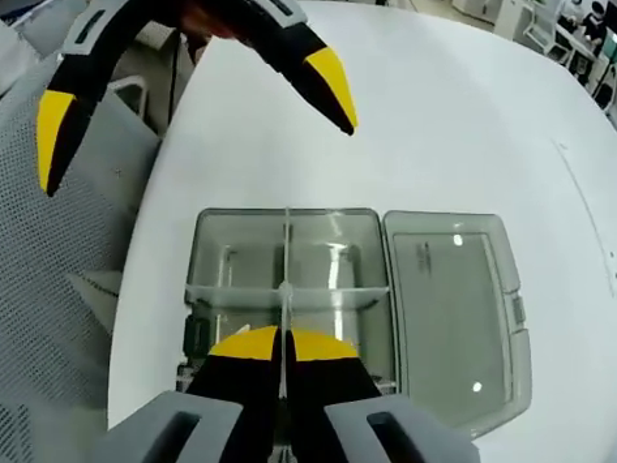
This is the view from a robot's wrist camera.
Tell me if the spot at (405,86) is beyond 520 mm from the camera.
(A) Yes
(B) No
(B) No
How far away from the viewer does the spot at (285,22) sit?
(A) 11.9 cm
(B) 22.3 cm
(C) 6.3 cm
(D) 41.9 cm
(A) 11.9 cm
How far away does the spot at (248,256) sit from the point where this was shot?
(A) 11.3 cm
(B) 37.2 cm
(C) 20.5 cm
(C) 20.5 cm
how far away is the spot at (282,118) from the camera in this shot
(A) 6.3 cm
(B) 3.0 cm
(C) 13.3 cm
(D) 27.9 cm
(D) 27.9 cm
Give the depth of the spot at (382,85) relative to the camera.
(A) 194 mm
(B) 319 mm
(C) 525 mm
(B) 319 mm
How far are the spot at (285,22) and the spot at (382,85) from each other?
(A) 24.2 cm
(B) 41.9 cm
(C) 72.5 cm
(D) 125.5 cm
(A) 24.2 cm
